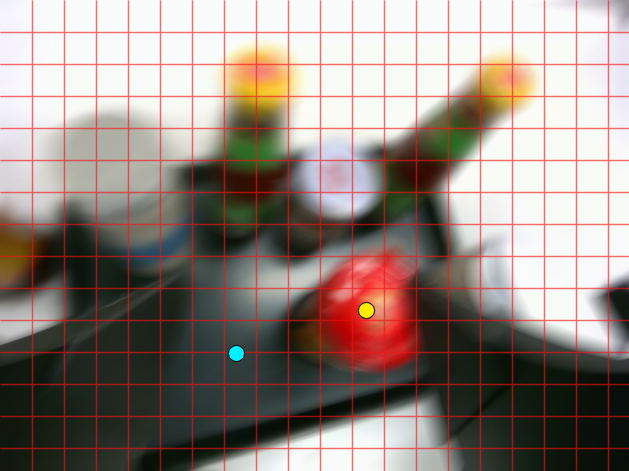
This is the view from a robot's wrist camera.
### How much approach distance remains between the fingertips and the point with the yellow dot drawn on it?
Roughly 0.024 m.

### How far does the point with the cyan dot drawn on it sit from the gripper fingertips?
Roughly 0.197 m.

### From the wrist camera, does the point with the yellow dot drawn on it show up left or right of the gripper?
Right.

